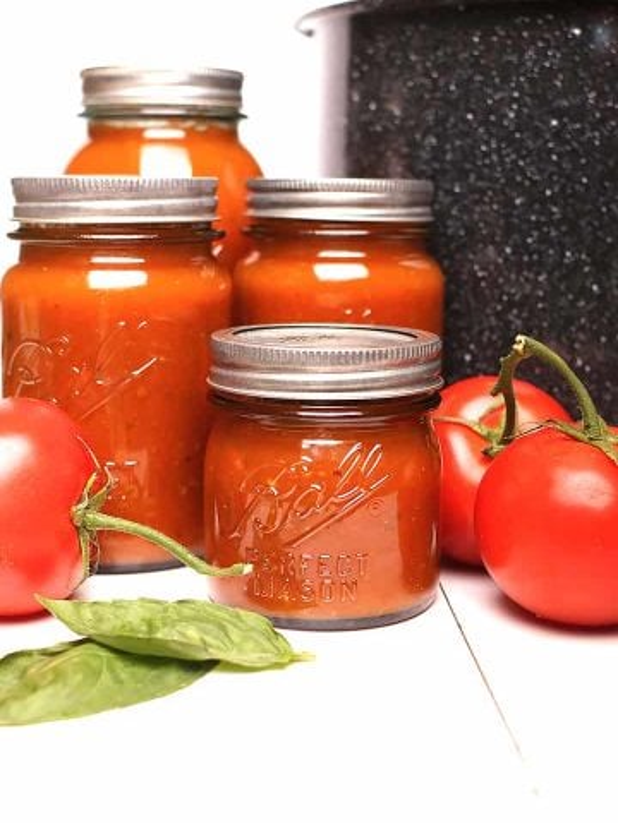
How far does the silver metal jar lid at <325, 362> lie from the point of view of this shot? Answer: 82.3 cm
Check whether the distance from the camera to the glass jar filled with tomato sauce at <325, 472> is below 200 cm. Answer: Yes
What's the depth to the basil leaf at <177, 631>? Answer: 79.0 cm
camera to the red tomato at <471, 451> distance pls Answer: 90.2 cm
